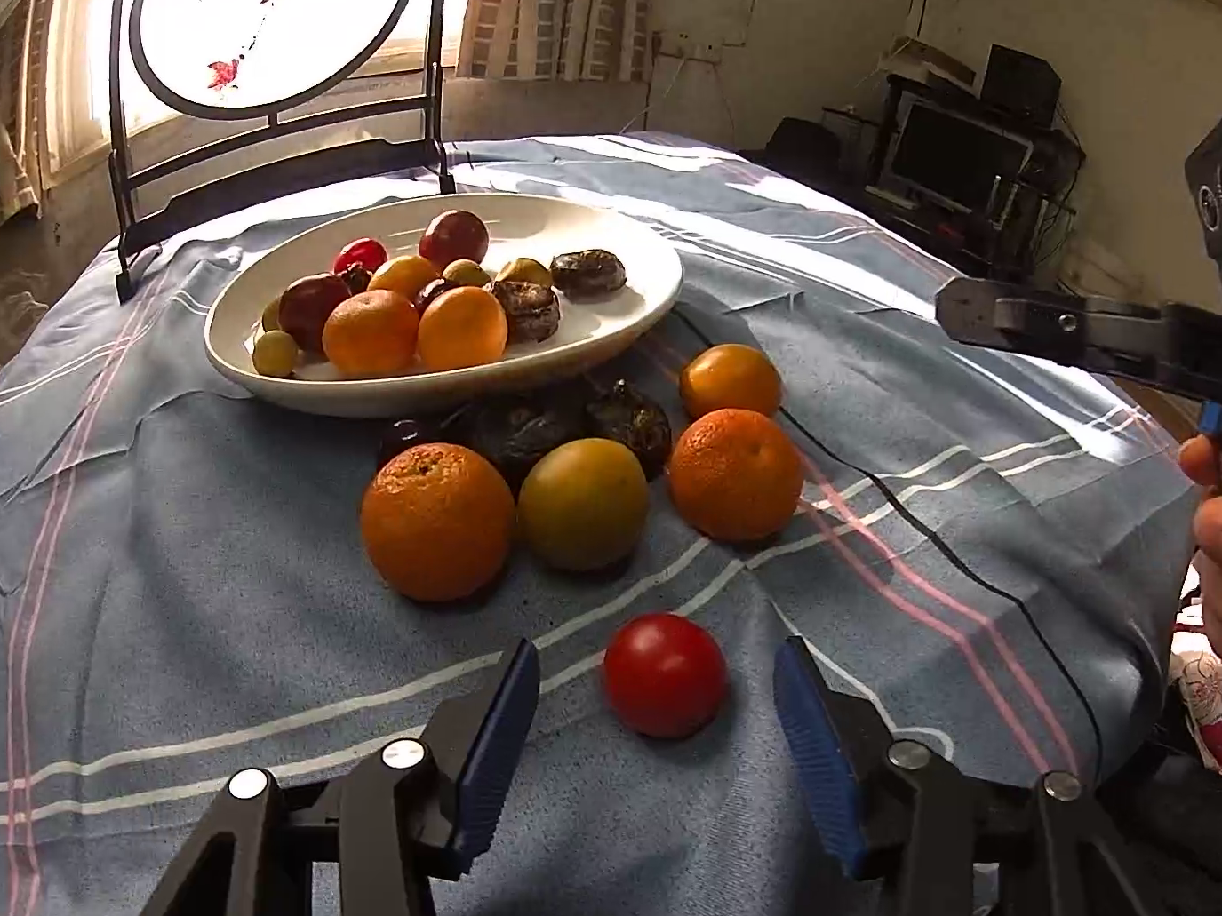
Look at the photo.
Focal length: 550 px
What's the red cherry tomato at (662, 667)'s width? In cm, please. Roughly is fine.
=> 3 centimetres
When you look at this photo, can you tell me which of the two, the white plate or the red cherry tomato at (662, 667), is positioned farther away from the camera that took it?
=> The white plate.
